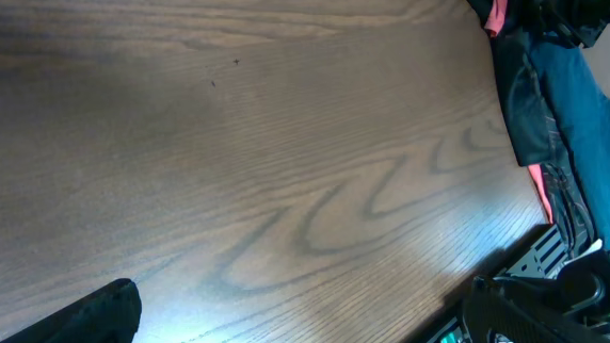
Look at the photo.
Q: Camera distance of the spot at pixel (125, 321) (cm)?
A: 8.8
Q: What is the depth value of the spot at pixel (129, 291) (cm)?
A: 9.1
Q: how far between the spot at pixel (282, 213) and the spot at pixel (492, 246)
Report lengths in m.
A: 0.353
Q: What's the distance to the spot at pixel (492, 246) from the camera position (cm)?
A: 52.0
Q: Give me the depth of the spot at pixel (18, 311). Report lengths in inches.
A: 9.6
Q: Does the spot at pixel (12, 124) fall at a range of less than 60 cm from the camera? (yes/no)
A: Yes
